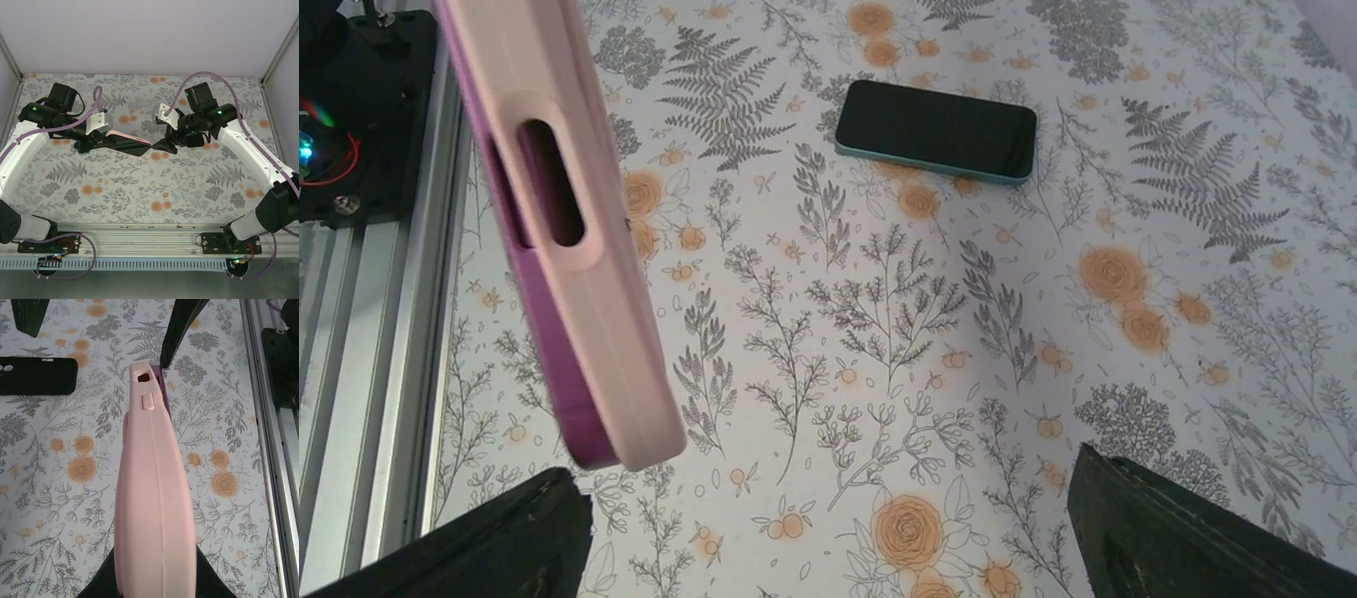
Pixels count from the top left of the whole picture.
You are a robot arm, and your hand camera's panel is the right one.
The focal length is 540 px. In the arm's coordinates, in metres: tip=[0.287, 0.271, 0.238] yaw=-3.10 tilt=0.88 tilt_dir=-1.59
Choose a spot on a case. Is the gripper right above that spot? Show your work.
Case: pixel (580, 226)
Spot straight below the gripper: (816, 531)
Error right in the image ≈ -0.044 m
Error up in the image ≈ 0.037 m
Image right, in the arm's axes = (cos(yaw), sin(yaw)) = (cos(-3.10), sin(-3.10)) = (-0.999, -0.042)
Image up, in the arm's axes = (-sin(yaw), cos(yaw)) = (0.042, -0.999)
Move = error right · image right + error up · image up = -0.044 · (-0.999, -0.042) + 0.037 · (0.042, -0.999) = (0.046, -0.035) m
Goal = tip + move = (0.287, 0.271) + (0.046, -0.035) = (0.333, 0.236) m
Distance to move = √(0.046² + (-0.035)²) = 0.058 m
Lined up (within 0.02 m)? 0.058 ≥ 0.02, so no
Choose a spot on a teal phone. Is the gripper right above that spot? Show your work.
Teal phone: pixel (935, 131)
Spot straight below the gripper: (816, 531)
Error right in the image ≈ 0.084 m
Error up in the image ≈ 0.276 m
Image right, in the arm's axes = (cos(yaw), sin(yaw)) = (cos(-3.10), sin(-3.10)) = (-0.999, -0.042)
Image up, in the arm's axes = (-sin(yaw), cos(yaw)) = (0.042, -0.999)
Move = error right · image right + error up · image up = 0.084 · (-0.999, -0.042) + 0.276 · (0.042, -0.999) = (-0.072, -0.279) m
Goal = tip + move = (0.287, 0.271) + (-0.072, -0.279) = (0.215, -0.008) m
Distance to move = √((-0.072)² + (-0.279)²) = 0.288 m
Lined up (within 0.02 m)? 0.288 ≥ 0.02, so no
